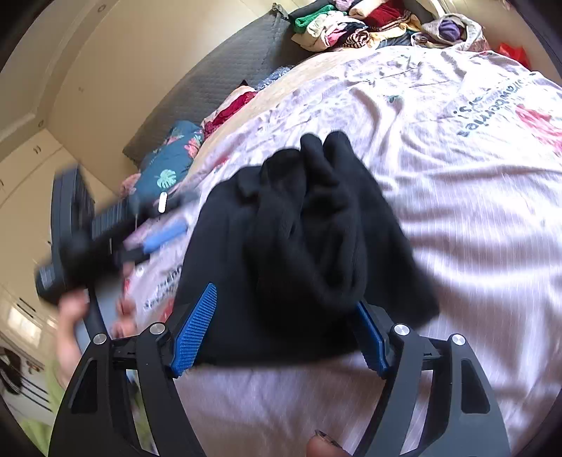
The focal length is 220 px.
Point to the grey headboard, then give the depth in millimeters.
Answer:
(217, 77), 1503 millimeters

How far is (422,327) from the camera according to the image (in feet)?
0.305

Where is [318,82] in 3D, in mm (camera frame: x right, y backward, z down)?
(106, -483, -404)

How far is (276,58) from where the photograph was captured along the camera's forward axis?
1.402 meters

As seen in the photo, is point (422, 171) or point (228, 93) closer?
point (422, 171)

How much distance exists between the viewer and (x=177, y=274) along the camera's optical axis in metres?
0.352

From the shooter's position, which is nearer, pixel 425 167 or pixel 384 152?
pixel 425 167

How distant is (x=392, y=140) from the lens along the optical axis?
0.205 m

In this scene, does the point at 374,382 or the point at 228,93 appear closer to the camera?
the point at 374,382

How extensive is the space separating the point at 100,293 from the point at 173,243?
1.105 feet

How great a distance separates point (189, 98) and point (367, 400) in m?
2.186

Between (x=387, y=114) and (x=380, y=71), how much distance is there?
0.799ft

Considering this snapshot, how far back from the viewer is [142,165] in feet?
5.209

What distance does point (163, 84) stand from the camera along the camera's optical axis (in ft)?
5.193

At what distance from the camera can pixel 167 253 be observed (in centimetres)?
44.4

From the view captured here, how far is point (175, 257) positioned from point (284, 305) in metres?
0.353

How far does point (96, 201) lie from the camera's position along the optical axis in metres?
1.993

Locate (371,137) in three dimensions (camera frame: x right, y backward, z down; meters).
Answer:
(0.115, -0.235, -0.116)
